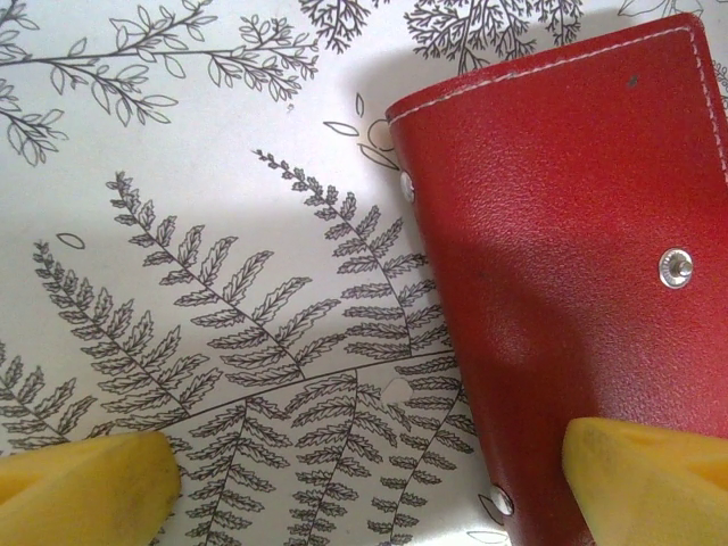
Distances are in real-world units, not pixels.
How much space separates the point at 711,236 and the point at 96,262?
13.0 cm

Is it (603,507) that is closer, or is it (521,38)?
(603,507)

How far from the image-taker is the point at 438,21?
102mm

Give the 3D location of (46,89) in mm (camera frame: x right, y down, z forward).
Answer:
(-63, -36, 85)

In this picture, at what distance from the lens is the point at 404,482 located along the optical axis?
10.2 cm

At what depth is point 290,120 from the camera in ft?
0.313

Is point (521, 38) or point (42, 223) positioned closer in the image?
point (42, 223)

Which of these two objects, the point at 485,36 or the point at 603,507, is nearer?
the point at 603,507

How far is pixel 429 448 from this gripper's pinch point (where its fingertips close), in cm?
1.7

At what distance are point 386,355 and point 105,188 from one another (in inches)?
2.69

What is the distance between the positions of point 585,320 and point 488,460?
0.037 m

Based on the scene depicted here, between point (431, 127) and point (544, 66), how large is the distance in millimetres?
26

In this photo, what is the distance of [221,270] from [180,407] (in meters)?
0.030

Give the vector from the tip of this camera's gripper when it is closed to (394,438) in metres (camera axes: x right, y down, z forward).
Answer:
(0.004, 0.003, 0.008)

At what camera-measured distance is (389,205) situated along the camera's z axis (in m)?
0.100

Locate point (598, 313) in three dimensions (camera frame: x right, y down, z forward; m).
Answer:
(0.048, 0.008, 0.092)

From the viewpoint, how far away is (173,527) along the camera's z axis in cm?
9.2

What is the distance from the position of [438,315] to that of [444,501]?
4.4 centimetres

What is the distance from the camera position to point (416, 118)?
0.086 m

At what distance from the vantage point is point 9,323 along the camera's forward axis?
0.085 m

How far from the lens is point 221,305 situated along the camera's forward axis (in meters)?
0.093

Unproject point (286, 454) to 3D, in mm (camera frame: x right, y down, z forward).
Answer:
(-18, 39, 97)

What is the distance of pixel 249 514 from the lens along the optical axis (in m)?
0.095

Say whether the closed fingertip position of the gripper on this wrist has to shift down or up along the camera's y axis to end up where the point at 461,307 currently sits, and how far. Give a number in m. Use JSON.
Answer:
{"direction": "up", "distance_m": 0.027}

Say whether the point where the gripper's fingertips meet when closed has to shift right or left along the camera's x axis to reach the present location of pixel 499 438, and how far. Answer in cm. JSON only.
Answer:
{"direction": "right", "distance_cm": 2.6}
